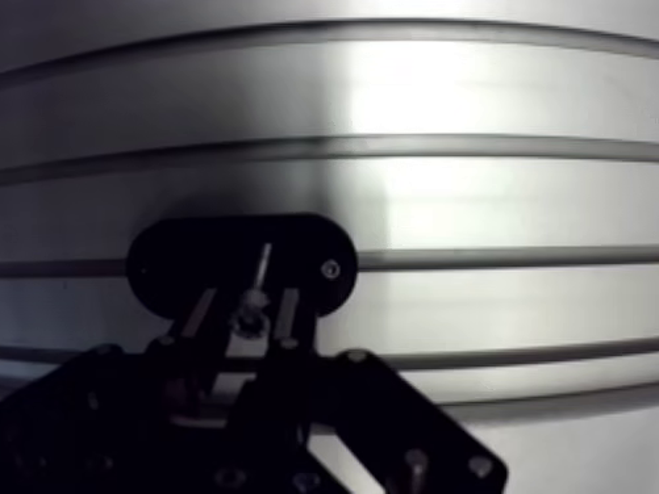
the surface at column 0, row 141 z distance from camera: 21 cm.
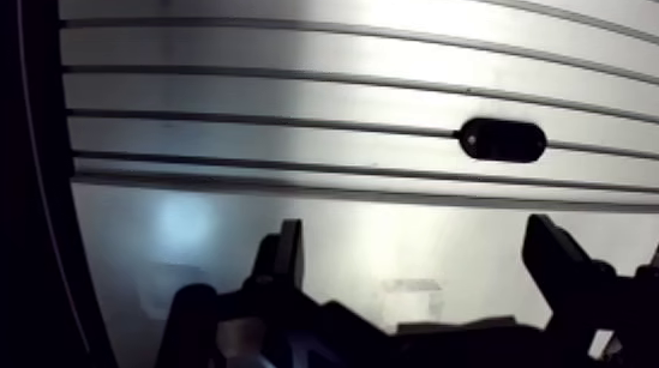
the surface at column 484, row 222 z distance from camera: 52 cm.
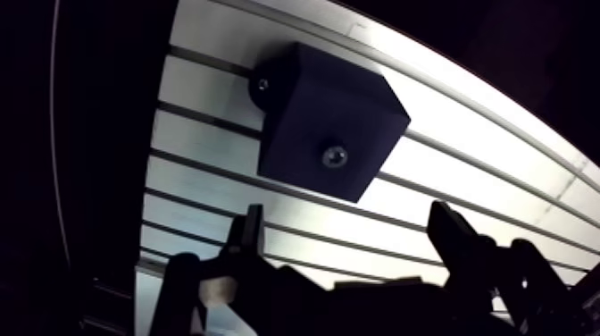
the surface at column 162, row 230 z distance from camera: 36 cm.
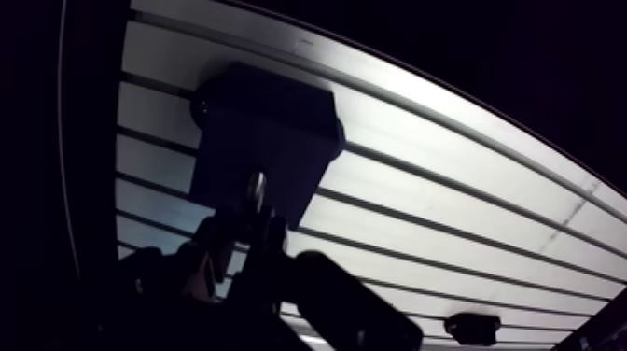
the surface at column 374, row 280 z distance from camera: 39 cm.
